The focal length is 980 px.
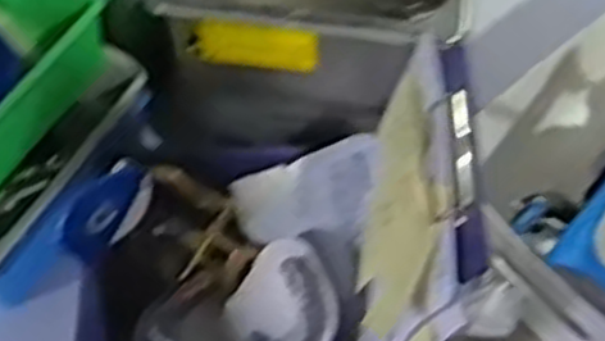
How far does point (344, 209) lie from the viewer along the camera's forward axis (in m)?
0.592

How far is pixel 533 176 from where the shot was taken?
0.722 m

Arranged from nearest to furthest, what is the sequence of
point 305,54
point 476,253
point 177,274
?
point 476,253, point 305,54, point 177,274

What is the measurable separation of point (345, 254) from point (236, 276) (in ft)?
0.224

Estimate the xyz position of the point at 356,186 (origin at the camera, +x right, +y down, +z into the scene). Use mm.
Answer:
(33, 10, 593)

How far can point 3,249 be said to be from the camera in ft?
1.949

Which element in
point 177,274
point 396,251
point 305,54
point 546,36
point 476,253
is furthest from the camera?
point 546,36

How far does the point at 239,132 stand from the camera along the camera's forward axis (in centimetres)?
63.0

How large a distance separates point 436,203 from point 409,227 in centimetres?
2.4

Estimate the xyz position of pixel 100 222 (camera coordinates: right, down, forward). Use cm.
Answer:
(-11.3, 2.9, 55.2)

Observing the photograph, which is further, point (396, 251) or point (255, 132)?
point (255, 132)

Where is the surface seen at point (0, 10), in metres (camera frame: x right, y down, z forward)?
(-0.205, -0.108, 0.672)

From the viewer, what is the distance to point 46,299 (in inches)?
25.68

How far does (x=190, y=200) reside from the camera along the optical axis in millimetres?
599

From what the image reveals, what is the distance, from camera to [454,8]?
0.534 metres

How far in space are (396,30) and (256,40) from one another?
78 millimetres

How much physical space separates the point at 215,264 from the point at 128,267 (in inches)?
2.47

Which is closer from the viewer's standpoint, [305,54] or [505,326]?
[505,326]

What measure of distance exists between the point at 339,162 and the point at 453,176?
0.496 feet

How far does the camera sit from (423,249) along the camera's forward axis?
459mm

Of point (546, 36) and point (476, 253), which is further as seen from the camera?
point (546, 36)

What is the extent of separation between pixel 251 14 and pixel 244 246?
0.157 metres

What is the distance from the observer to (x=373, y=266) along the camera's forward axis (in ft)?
1.738
